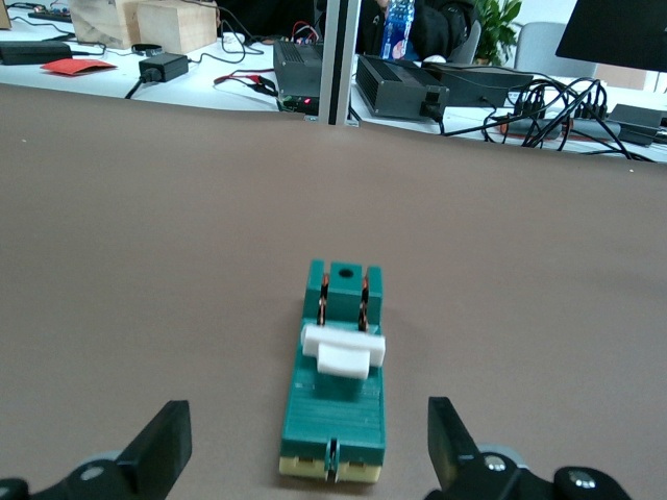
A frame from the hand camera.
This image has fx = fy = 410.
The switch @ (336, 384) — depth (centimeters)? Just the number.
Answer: 17.6
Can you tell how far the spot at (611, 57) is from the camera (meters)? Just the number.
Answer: 0.760
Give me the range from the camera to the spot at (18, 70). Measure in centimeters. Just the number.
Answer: 66.1
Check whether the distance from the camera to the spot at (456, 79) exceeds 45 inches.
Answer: No.
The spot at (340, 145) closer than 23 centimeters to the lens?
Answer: No.
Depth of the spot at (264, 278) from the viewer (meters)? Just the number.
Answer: 0.281
